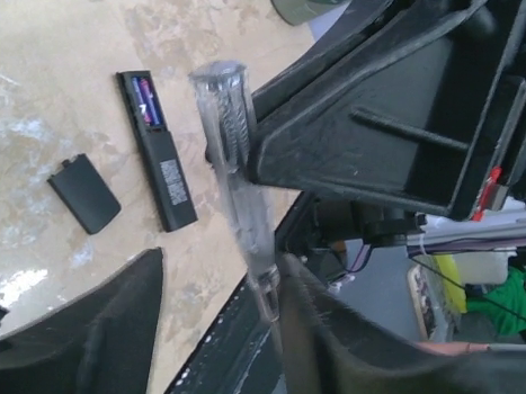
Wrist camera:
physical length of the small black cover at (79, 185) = 0.06 meters.
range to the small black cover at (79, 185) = 0.34 meters.
